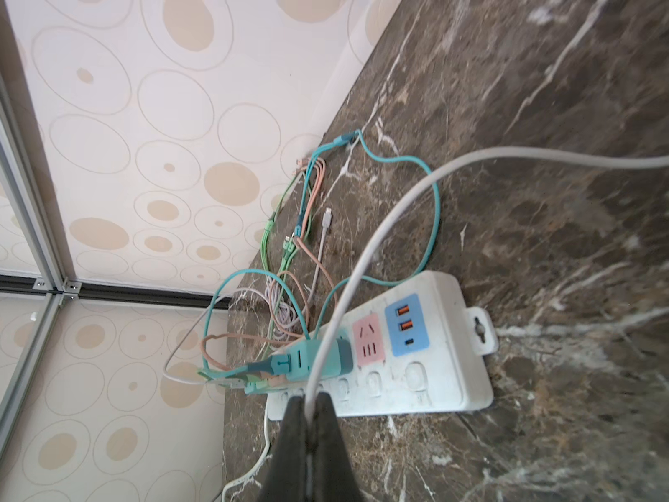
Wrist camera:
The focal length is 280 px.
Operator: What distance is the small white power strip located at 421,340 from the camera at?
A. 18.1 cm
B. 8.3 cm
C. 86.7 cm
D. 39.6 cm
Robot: A. 18.1 cm
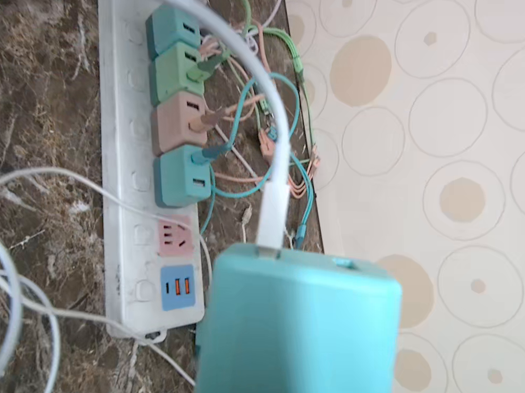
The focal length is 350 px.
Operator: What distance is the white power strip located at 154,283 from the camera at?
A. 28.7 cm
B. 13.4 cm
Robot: A. 28.7 cm
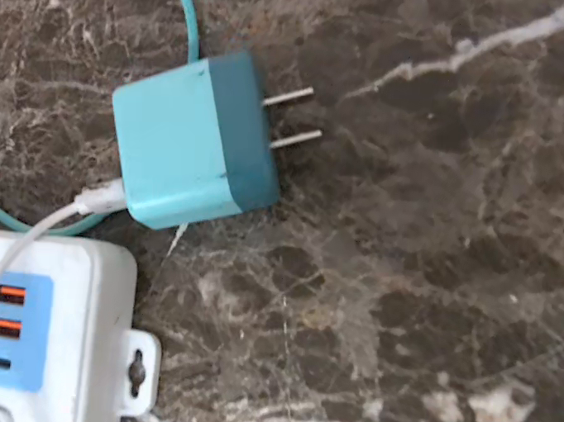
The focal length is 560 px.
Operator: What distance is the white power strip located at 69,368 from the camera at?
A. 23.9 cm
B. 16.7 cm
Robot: B. 16.7 cm
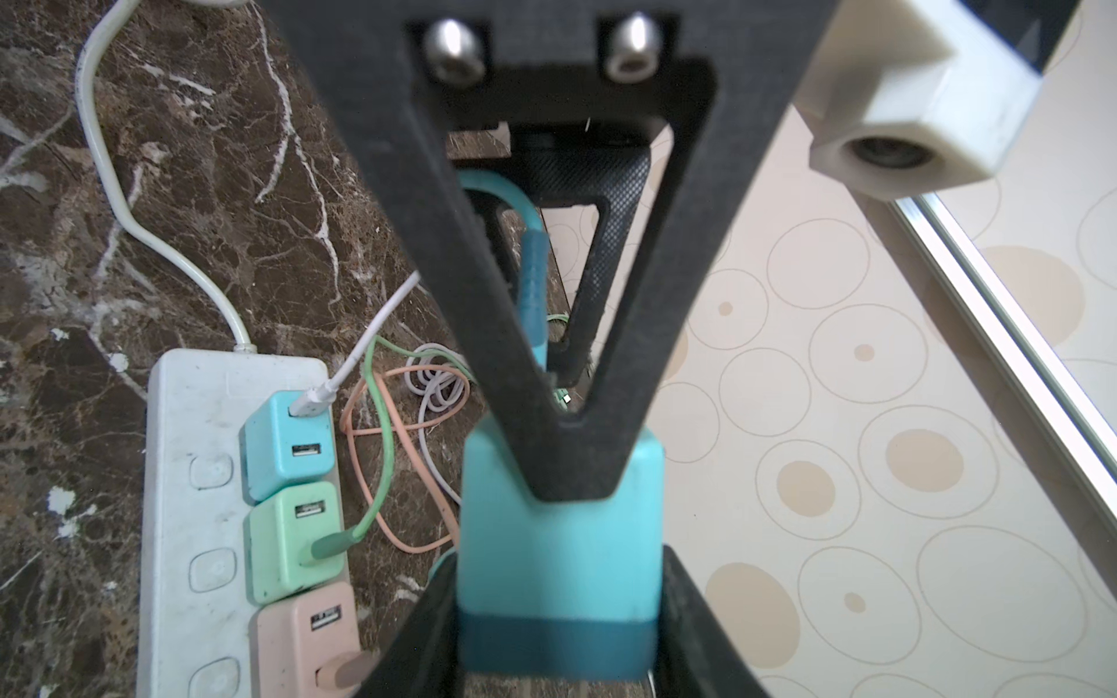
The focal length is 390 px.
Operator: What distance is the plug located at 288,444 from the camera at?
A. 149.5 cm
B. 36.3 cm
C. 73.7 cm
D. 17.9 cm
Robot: D. 17.9 cm
